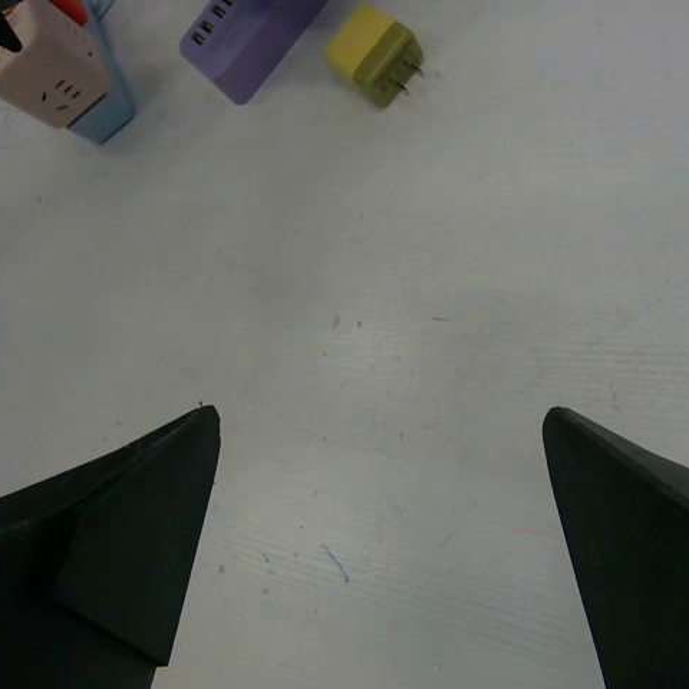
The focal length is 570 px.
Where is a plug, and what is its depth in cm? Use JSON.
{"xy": [376, 53], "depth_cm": 31.5}
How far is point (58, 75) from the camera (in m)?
0.36
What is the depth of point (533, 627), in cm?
26.5
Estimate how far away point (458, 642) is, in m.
0.28
